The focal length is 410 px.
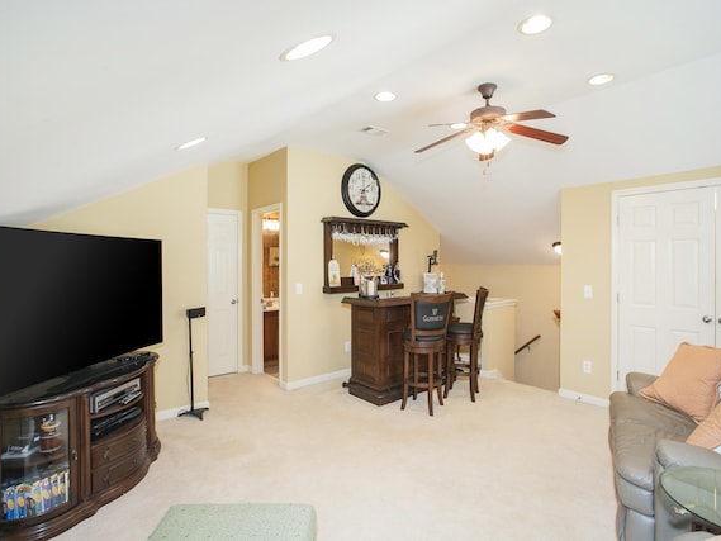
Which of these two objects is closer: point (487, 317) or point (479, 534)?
point (479, 534)

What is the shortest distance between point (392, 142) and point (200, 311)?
8.67 feet

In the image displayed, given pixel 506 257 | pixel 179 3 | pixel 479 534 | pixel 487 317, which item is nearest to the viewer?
pixel 179 3

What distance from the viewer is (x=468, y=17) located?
6.64 feet

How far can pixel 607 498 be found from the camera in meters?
2.44

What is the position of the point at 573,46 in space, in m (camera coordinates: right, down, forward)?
(1.28, -1.35, 2.43)

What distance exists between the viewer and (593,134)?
356 centimetres

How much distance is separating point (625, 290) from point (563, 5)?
2885 millimetres

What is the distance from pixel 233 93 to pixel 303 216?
115 inches

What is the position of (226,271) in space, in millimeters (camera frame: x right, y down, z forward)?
(-1703, 17, 5247)

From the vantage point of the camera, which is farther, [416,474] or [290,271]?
[290,271]

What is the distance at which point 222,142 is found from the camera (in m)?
3.05

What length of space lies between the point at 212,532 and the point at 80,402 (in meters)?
1.30

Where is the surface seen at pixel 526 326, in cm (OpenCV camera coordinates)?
(262, 88, 637)

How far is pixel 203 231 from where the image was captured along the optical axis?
3948 millimetres

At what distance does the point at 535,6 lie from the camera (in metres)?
2.01

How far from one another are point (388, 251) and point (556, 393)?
2.67 m

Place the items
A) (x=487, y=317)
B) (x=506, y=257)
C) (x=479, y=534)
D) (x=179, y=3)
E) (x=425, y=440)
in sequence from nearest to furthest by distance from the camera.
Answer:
(x=179, y=3), (x=479, y=534), (x=425, y=440), (x=487, y=317), (x=506, y=257)

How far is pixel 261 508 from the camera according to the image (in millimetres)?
1753

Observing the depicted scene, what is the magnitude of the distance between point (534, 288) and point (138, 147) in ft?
18.4

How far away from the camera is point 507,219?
5236 mm

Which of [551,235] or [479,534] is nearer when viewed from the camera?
[479,534]

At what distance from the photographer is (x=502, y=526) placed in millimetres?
2212
